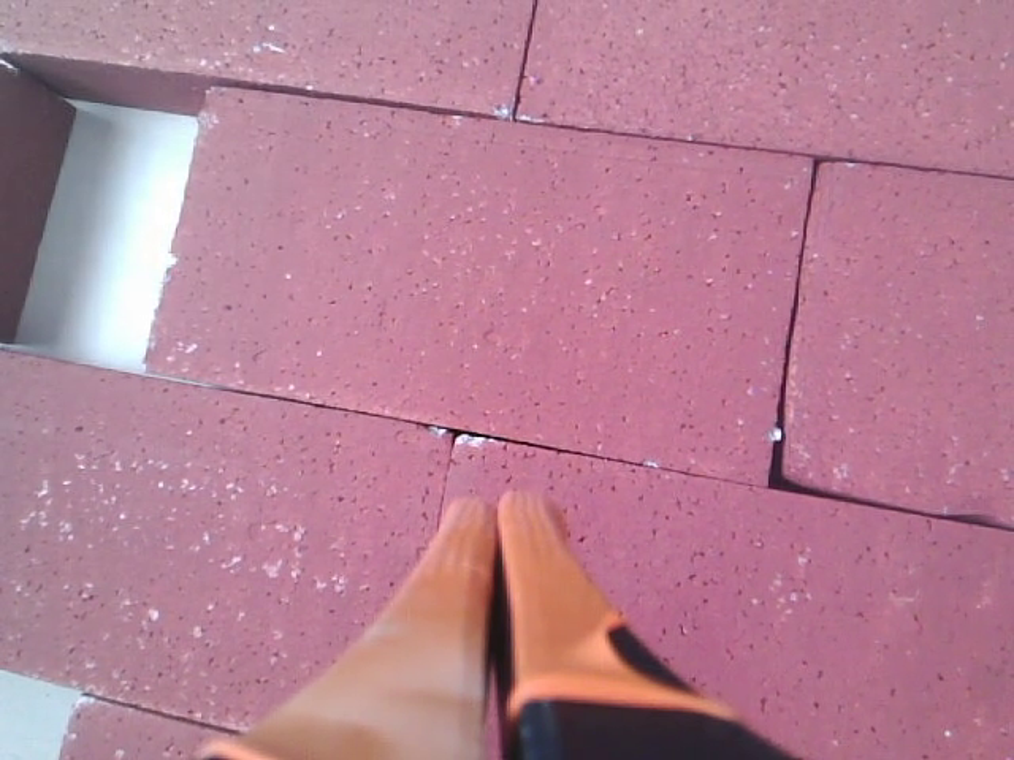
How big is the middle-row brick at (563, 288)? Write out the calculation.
True span ~ 23.5 cm
Opposite edges: (178, 230), (788, 322)
Span in the image = sqrt((788 - 178)**2 + (322 - 230)**2) = 617 px
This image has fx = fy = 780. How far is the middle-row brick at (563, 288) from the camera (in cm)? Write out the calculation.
Depth = focal length * true span / span in the image = 780 * 23.5 / 617 = 29.7 cm
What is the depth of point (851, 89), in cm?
28.0
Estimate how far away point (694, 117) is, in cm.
28.8
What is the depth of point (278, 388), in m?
0.298
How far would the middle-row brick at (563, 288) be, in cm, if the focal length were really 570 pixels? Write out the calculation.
Depth = focal length * true span / span in the image = 570 * 23.5 / 617 = 21.7 cm
